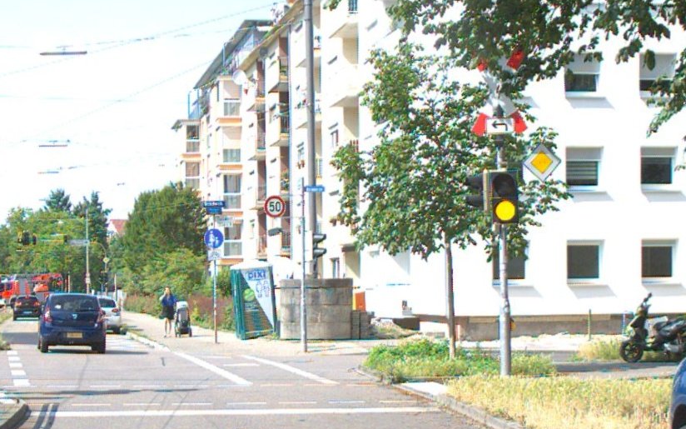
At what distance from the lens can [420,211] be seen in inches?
968

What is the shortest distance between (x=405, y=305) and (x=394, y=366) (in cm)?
2677

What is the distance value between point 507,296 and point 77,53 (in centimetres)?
1483

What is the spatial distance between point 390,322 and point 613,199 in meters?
8.25

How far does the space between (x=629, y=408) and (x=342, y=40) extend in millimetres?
43570

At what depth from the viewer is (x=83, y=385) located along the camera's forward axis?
21.5m

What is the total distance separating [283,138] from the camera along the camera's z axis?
6885 centimetres

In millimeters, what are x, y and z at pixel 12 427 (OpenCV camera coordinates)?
(-3640, 2234, 14456)

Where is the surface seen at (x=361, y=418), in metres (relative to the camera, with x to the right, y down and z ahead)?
(0.22, 2.27, 15.72)

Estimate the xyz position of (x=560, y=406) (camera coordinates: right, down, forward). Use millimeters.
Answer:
(2353, 1983, 14775)

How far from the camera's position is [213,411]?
16583 mm

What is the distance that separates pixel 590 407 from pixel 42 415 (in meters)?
6.48

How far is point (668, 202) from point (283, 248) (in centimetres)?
2850

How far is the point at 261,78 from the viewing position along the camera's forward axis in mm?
79727

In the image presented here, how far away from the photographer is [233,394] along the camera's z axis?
1935cm

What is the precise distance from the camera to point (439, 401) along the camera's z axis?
17854 mm

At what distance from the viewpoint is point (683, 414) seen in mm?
9833

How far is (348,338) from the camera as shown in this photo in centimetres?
4006
